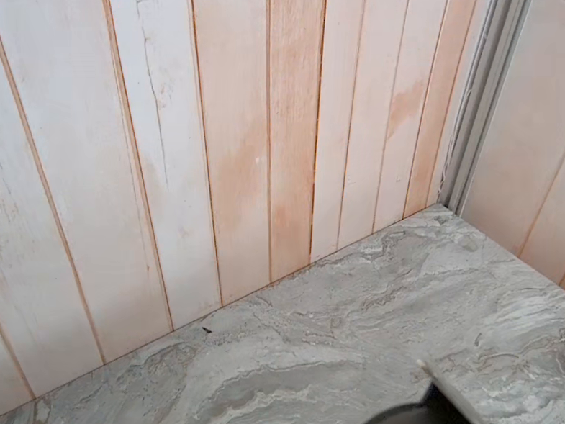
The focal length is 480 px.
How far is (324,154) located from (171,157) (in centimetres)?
18.1

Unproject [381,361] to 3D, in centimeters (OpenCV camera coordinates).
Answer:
(11.0, 15.7, 51.0)

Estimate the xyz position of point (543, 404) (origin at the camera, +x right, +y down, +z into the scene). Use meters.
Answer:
(0.282, 0.194, 0.472)

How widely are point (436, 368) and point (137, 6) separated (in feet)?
1.38

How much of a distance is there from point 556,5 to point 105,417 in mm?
646

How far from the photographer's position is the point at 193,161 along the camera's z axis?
470 millimetres

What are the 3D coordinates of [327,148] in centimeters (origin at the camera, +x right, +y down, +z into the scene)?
(5.3, -6.3, 56.0)

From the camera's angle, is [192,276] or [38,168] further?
[192,276]

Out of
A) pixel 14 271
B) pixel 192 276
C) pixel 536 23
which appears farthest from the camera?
pixel 536 23

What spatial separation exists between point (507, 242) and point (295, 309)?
1.166 feet

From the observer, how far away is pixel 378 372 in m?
0.50

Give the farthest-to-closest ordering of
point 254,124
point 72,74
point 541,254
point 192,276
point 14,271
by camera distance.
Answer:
point 541,254 > point 192,276 > point 254,124 > point 14,271 > point 72,74

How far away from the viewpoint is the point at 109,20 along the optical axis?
1.263 ft

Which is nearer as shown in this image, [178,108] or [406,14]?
[178,108]

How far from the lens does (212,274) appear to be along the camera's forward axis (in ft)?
1.77

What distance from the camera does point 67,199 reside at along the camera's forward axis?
41.8cm

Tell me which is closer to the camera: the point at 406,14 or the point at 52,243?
the point at 52,243

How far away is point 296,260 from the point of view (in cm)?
61.2

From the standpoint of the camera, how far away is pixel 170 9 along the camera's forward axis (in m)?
0.41

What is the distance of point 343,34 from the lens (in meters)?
0.51

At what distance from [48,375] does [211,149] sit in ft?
0.83

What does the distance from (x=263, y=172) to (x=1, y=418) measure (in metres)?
0.33

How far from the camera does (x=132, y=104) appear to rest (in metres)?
0.42
